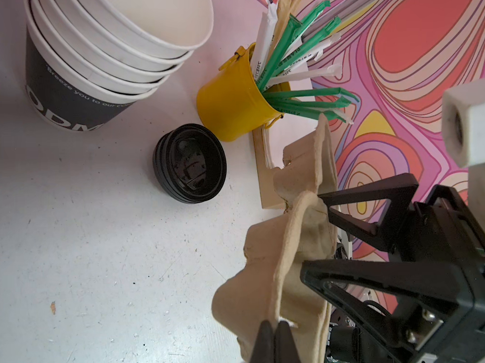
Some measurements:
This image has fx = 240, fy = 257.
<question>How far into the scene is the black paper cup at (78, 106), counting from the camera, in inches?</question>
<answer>It's 7.6in away.</answer>
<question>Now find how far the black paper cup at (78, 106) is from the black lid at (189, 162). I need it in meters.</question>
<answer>I get 0.129m.</answer>
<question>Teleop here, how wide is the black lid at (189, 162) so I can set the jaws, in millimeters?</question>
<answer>About 93mm, judging by the image.</answer>
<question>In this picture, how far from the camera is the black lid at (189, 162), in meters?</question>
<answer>0.310m or so.</answer>
